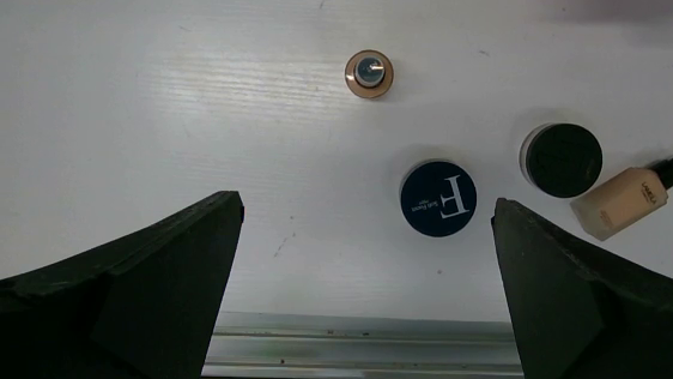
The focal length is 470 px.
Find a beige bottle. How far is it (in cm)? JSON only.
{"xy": [635, 193], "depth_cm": 38.5}
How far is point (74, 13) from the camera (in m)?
0.39
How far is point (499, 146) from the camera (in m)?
0.41
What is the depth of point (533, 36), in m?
0.40
